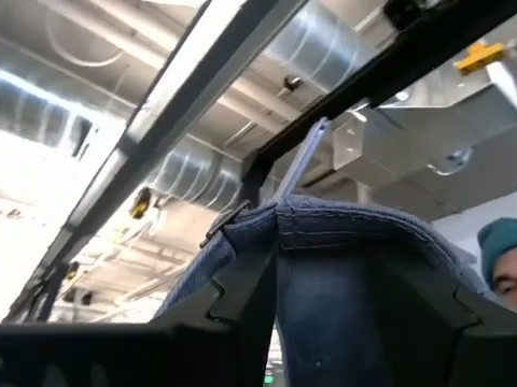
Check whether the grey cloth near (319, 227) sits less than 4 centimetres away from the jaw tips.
yes
